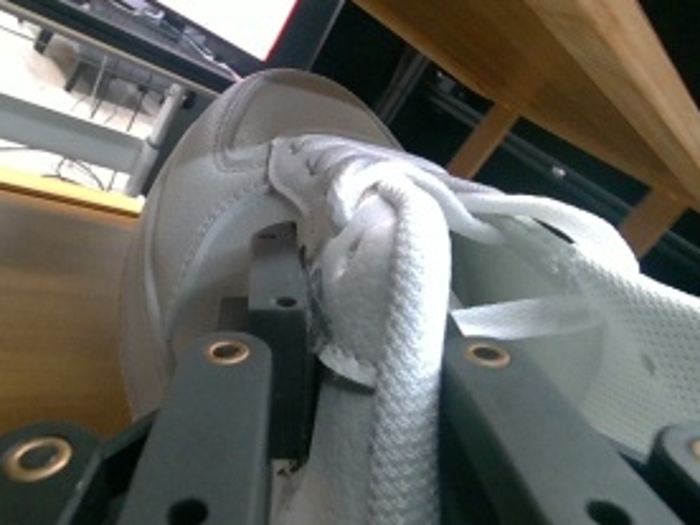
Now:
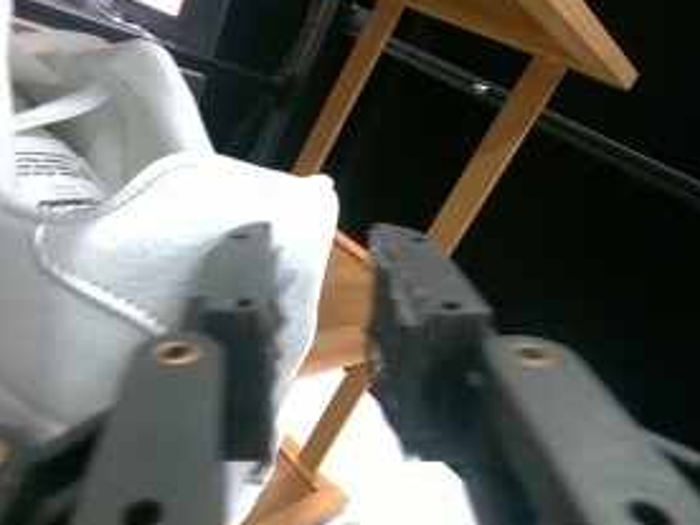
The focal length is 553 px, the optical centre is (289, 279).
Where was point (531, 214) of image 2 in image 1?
hidden
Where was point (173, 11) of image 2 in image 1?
[261, 56]
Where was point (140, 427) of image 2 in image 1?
on the gripper
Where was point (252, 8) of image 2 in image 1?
[339, 64]
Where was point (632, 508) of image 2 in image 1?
on the gripper
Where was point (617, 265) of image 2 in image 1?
hidden
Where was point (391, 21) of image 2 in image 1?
[507, 123]
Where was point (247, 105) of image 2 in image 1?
hidden
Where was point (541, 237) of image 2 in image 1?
hidden
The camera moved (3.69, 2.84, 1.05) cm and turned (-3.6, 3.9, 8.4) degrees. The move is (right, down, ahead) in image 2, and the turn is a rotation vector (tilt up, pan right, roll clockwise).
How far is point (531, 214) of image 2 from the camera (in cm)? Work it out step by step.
Match in image 1: hidden, so can't triangulate
Depth by eye ≈ 114.1 cm
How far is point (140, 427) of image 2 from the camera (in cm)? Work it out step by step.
Match in image 1: it moves with the camera, so can't triangulate
Depth by eye ≈ 6.2 cm
